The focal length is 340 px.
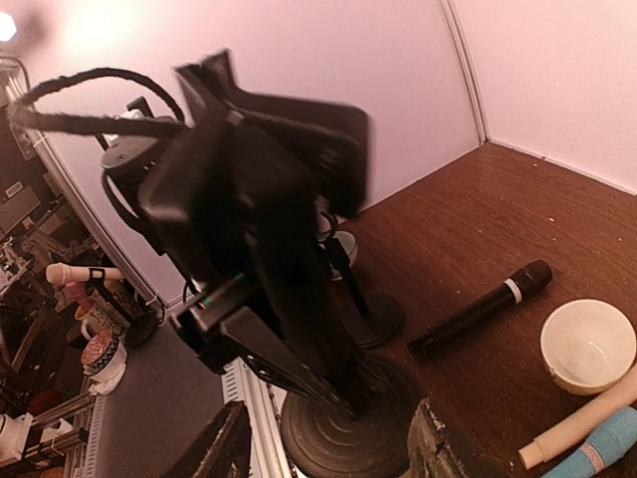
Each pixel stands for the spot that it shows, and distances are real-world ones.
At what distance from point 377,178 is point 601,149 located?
55.3 centimetres

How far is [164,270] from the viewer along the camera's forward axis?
0.777 meters

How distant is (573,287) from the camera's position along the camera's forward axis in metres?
0.400

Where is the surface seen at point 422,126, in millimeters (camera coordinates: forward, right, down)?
(835, 261, -290)

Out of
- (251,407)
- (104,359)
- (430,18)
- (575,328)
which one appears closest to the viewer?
(575,328)

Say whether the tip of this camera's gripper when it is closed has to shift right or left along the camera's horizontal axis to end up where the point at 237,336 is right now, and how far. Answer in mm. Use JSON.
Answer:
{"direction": "left", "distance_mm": 45}

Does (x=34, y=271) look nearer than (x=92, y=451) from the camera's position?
No

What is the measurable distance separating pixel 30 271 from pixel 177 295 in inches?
143.76

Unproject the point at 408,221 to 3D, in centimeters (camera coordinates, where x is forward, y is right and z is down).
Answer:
(70.4, 18.1, -3.3)

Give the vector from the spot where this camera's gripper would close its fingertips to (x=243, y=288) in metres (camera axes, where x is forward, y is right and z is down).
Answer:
(0.078, -0.043, -0.028)

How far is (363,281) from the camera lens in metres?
0.612

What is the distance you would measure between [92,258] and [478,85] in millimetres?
1382

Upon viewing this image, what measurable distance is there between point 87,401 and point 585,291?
100.6 cm

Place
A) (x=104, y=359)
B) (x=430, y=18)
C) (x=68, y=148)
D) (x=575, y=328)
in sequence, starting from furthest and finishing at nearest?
(x=430, y=18) → (x=104, y=359) → (x=68, y=148) → (x=575, y=328)

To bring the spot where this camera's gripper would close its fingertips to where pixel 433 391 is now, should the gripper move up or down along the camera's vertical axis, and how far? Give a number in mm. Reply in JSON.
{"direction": "down", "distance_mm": 144}

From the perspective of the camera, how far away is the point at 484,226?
591 millimetres

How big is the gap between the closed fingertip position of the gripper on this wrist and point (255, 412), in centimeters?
43.9

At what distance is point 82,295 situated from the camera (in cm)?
69.3

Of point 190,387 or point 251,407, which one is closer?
point 251,407

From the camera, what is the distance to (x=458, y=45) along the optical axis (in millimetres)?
751

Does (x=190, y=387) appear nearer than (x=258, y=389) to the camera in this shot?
No

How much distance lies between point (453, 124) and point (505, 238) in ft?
1.471

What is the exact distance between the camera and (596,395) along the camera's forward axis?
268mm

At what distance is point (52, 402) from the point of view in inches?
45.54

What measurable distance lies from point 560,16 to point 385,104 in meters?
0.469

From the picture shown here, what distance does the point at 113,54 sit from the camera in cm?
54.2

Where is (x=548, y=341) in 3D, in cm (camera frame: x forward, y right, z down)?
(31.4, 25.8, 11.9)
